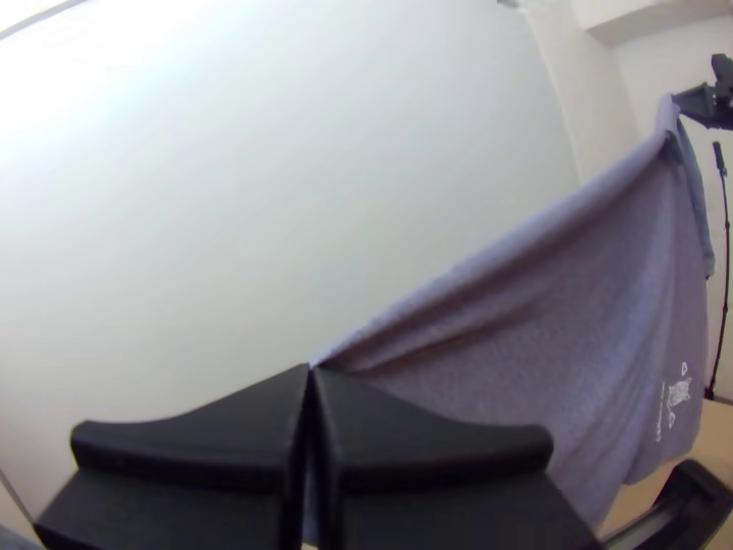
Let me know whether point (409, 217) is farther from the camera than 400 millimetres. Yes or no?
yes
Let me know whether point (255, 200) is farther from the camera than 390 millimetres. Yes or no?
yes
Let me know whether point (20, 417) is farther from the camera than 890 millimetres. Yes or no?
no
